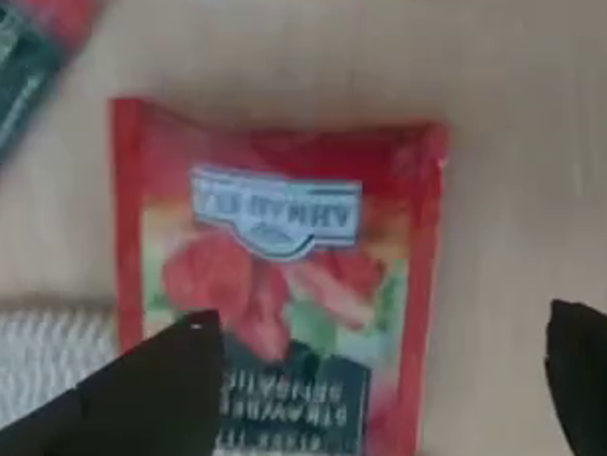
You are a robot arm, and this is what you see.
**From the camera's point of view, which is nearer: the point at (329,251) or the point at (2,241)?**
the point at (329,251)

**From the camera's point of view, which is nearer: the point at (20,313) or the point at (56,36)?**
the point at (56,36)

**From the camera's point of view, which is nearer: the point at (253,343) or the point at (351,40)?**
the point at (351,40)

**How far apart, point to point, are the point at (20,313) and the point at (56,36)?**
around 7.3 cm

**Tell me if the point at (283,359) is beyond 30 cm from the camera. (Y/N)**
N

**Please estimate how far the point at (283,359) lies from the point at (351,40).**
around 7.3 cm

